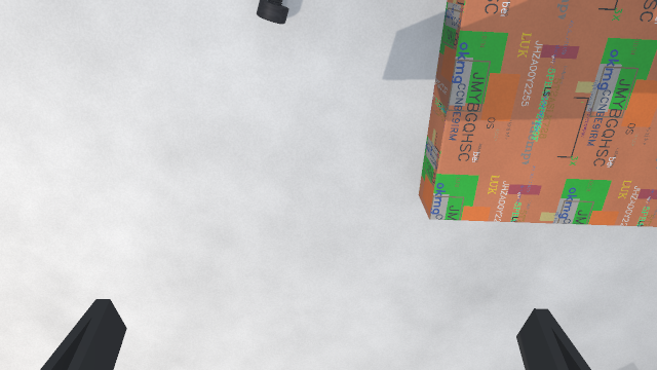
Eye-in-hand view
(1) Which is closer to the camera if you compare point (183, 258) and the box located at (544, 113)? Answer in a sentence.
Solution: Weighing point (183, 258) against the box located at (544, 113) for camera distance, the nearer is the box located at (544, 113).
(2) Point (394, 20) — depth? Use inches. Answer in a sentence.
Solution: Point (394, 20) sits 7.0 in from the camera.
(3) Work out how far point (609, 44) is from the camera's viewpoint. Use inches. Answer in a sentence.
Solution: Point (609, 44) sits 6.3 in from the camera.
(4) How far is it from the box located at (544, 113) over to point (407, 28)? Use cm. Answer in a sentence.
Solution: The estimated distance from point (407, 28) to the box located at (544, 113) is 6.2 cm.
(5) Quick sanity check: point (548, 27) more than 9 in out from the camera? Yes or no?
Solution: no
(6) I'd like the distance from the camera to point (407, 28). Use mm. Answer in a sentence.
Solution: Relative to the camera, point (407, 28) sits at a depth of 180 mm.
